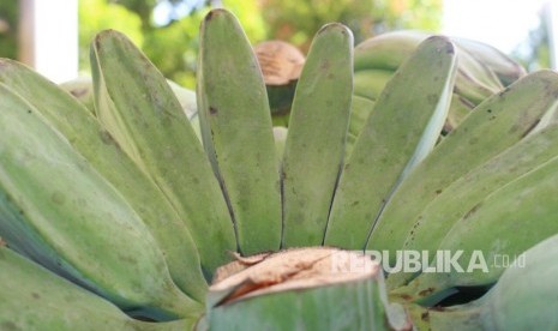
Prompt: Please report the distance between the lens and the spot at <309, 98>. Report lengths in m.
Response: About 0.784 m.

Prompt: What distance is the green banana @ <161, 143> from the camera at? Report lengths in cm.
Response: About 75.2 cm.

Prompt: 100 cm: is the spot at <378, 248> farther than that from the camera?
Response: No.

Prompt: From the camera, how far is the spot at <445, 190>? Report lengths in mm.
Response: About 726 mm.

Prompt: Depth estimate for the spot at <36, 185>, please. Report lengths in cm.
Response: About 64.8 cm.

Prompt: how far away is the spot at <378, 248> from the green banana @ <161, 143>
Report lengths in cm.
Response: About 14.7 cm.

